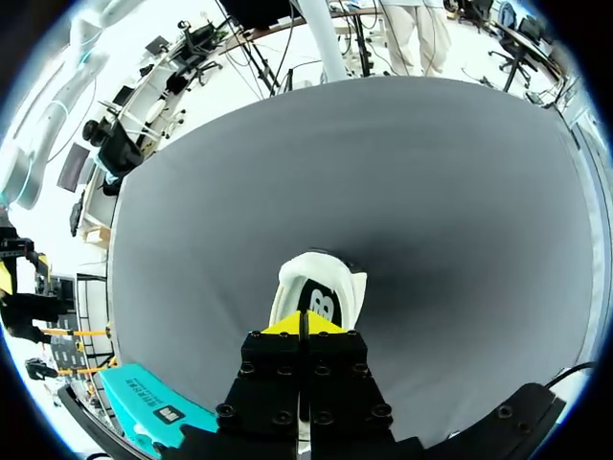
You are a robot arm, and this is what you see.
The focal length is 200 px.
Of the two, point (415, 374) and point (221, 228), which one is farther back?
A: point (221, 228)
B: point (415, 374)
A

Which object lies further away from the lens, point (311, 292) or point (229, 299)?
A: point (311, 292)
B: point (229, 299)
B

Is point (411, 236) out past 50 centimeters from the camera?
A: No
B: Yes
A

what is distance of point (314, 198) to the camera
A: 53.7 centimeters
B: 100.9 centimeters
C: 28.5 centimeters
C

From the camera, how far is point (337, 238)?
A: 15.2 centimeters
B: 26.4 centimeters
B

